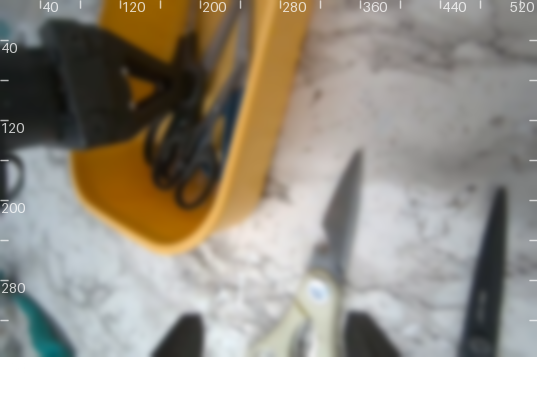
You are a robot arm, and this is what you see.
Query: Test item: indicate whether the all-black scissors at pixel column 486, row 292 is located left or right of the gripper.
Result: right
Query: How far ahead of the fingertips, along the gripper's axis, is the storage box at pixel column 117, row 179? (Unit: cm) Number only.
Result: 14.1
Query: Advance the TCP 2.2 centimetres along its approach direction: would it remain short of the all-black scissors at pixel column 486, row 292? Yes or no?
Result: yes
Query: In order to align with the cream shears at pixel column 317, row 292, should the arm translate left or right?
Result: right
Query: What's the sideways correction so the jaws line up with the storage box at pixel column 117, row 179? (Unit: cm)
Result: left: 12.0
